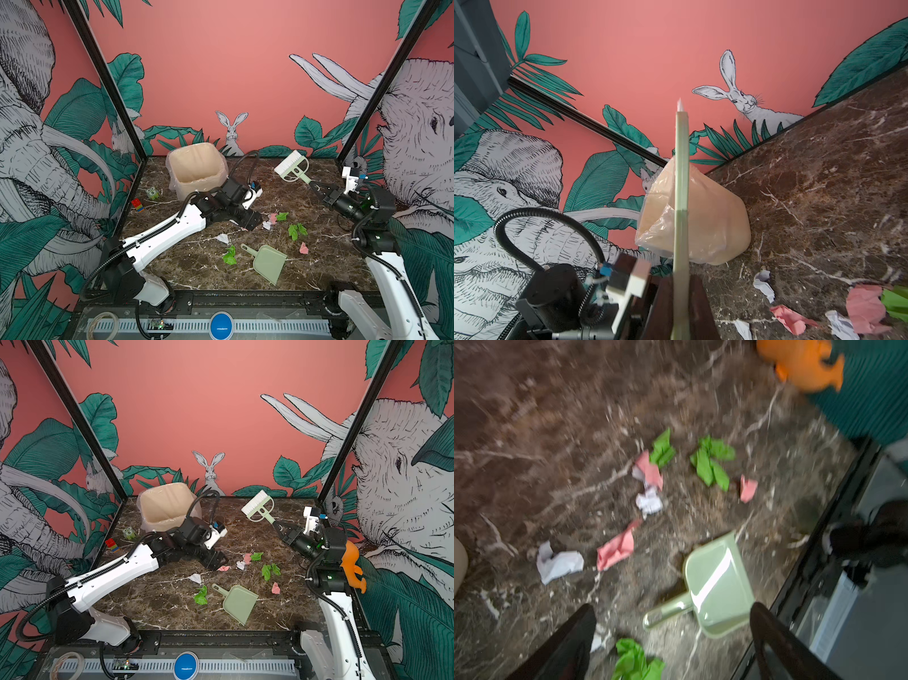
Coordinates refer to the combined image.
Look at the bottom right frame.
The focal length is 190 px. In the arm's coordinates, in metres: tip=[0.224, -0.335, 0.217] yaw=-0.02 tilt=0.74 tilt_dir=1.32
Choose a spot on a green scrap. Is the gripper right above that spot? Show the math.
Green scrap: at (634, 660)
Going straight down, the gripper lands at: (640, 575)
Gap right in the picture: about -0.005 m
Gap up in the picture: about -0.095 m
Picture right, in the arm's axes = (cos(yaw), sin(yaw)) = (cos(-0.02), sin(-0.02)) = (1.000, -0.020)
Picture up, in the arm's axes = (-sin(yaw), cos(yaw)) = (0.020, 1.000)
Move = gap right * picture right + gap up * picture up = -0.005 * (1.000, -0.020) + (-0.095) * (0.020, 1.000) = (-0.007, -0.095) m
New position = tip + move = (0.224, -0.335) + (-0.007, -0.095) = (0.217, -0.430) m
Length of the move = sqrt((-0.007)^2 + (-0.095)^2) = 0.095 m
Lined up (within 0.02 m)? 0.095 >= 0.02, so no
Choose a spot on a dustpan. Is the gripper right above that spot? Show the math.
Dustpan: at (716, 584)
Going straight down, the gripper lands at: (640, 575)
Gap right in the picture: about 0.125 m
Gap up in the picture: about -0.015 m
Picture right, in the arm's axes = (cos(yaw), sin(yaw)) = (cos(-0.02), sin(-0.02)) = (1.000, -0.020)
Picture up, in the arm's axes = (-sin(yaw), cos(yaw)) = (0.020, 1.000)
Move = gap right * picture right + gap up * picture up = 0.125 * (1.000, -0.020) + (-0.015) * (0.020, 1.000) = (0.125, -0.017) m
New position = tip + move = (0.224, -0.335) + (0.125, -0.017) = (0.349, -0.352) m
Length of the move = sqrt(0.125^2 + (-0.017)^2) = 0.126 m
Lined up (within 0.02 m)? 0.126 >= 0.02, so no
